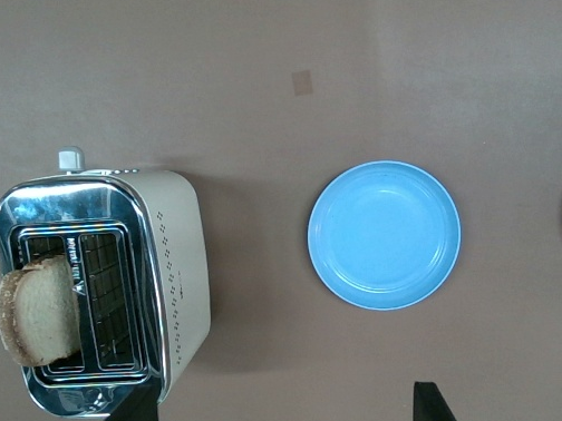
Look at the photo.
Would you mind estimating how wide the blue plate at (x=385, y=226) is?
=> Side to side, the width of the blue plate at (x=385, y=226) is about 19.9 cm.
dist the toaster at (x=125, y=226) to the slice at (x=38, y=312)?
=> The 3D distance between the toaster at (x=125, y=226) and the slice at (x=38, y=312) comes to 11.1 cm.
Ranking the blue plate at (x=385, y=226) and the slice at (x=38, y=312) by distance from the camera, which comes out farther?
=> Of the blue plate at (x=385, y=226) and the slice at (x=38, y=312), the one with the larger depth is the blue plate.
At what distance from the camera does the toaster at (x=125, y=226) appear?
=> Measured from the camera, the toaster at (x=125, y=226) is 40.8 cm away.
